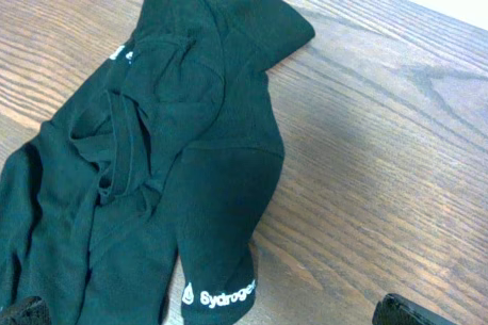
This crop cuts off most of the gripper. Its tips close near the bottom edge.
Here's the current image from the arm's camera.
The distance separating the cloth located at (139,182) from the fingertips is 21.6 centimetres.
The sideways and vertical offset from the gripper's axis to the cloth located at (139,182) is 6.4 centimetres left and 5.1 centimetres down.
